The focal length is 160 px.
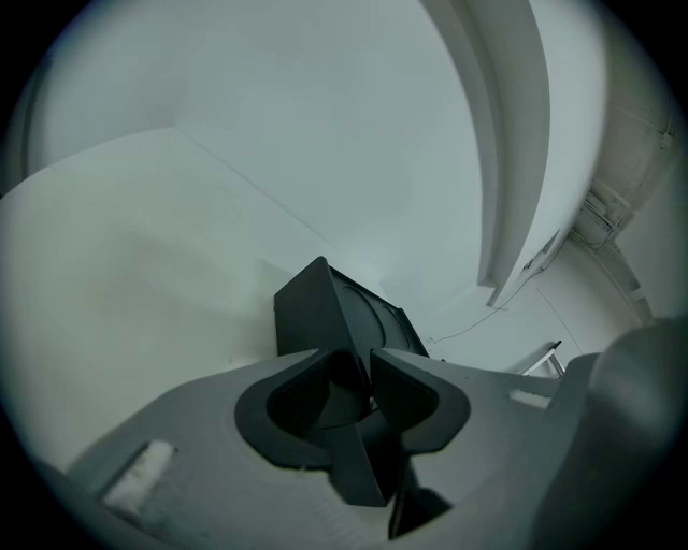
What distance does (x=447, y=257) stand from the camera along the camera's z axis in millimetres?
648

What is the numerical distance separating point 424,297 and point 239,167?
965mm

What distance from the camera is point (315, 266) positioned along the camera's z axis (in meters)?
0.137

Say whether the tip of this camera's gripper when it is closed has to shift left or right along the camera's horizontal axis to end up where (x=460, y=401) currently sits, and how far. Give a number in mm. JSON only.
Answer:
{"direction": "right", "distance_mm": 33}

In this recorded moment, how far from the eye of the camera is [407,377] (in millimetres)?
64

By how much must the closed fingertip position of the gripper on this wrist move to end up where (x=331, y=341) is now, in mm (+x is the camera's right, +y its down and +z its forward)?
(-17, -7, -2)

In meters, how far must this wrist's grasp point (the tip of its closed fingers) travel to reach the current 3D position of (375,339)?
0.028

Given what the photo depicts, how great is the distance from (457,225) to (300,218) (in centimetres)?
54.4

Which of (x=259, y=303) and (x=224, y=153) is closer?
(x=259, y=303)

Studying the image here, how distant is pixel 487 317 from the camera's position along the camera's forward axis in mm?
1212

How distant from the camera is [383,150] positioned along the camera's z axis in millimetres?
294

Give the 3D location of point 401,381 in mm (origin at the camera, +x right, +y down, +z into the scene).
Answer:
(28, 52, 68)

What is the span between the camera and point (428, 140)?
0.287 metres

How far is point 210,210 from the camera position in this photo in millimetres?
159

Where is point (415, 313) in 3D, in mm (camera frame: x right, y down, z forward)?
(474, 257, 1016)

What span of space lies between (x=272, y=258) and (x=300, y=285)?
10.0 centimetres

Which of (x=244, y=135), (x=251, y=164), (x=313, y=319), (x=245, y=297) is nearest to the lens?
(x=313, y=319)

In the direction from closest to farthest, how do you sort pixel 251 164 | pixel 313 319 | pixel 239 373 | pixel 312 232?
pixel 239 373 → pixel 313 319 → pixel 251 164 → pixel 312 232

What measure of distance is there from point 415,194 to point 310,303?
41.7cm

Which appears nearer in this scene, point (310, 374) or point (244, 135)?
point (310, 374)

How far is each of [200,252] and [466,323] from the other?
5.591 feet

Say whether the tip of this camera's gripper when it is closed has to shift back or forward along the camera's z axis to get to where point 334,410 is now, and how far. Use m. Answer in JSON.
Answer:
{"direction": "back", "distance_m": 0.021}

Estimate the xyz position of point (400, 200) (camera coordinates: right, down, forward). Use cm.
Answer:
(14.8, -19.6, 39.4)

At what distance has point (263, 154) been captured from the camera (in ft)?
0.811

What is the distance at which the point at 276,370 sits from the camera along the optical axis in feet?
0.223

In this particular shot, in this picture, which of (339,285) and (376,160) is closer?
(339,285)

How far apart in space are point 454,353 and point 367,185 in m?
1.424
